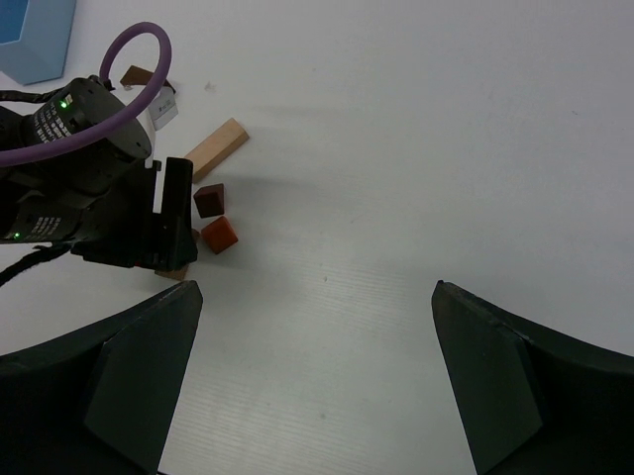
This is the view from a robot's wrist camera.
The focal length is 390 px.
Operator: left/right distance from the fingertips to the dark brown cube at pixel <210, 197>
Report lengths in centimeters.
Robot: My estimate is 12 centimeters to the left.
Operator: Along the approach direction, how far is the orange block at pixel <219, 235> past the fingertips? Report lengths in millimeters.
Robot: Around 198 millimeters forward.
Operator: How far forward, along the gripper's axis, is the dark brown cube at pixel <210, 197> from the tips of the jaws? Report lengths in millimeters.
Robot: Around 237 millimeters forward.
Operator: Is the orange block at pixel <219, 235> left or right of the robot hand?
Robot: Left, judging by the image.
